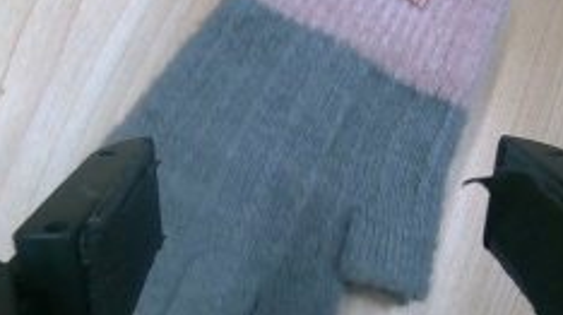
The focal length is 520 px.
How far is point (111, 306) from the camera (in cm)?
7.9
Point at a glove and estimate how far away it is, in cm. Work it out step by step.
Location: (301, 109)
Edges: (152, 89), (446, 171)
Span in pixels = sqrt((446 - 152)^2 + (171 - 89)^2) = 305 px
True span ≈ 10.4 cm
Distance = focal length * true span / span in pixels = 520 * 10.4 / 305 = 17.7 cm
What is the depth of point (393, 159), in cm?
17.8
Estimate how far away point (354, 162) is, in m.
0.176
